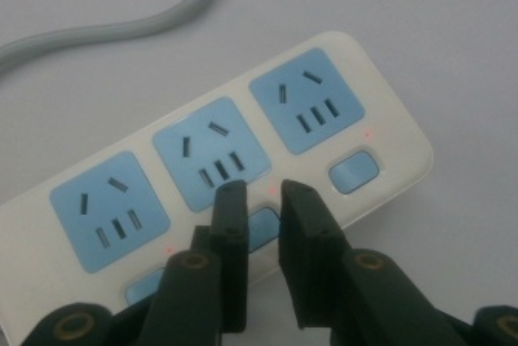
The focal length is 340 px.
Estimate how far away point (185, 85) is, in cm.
16.3
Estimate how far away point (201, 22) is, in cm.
17.0
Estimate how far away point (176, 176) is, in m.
0.123
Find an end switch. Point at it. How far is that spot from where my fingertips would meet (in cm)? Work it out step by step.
Where the fingertips would meet: pixel (260, 204), depth ≈ 11.2 cm
End switch: pixel (353, 169), depth ≈ 12.4 cm
Forward = object depth - fingertip depth = 12.4 - 11.2 = 1.2 cm
Right of the fingertips ≈ 3.6 cm
Down from the fingertips ≈ -1.2 cm
Total distance = sqrt(forward^2 + right^2 + down^2) = sqrt(1.2^2 + 3.6^2 + (-1.2)^2) = 4.0 cm
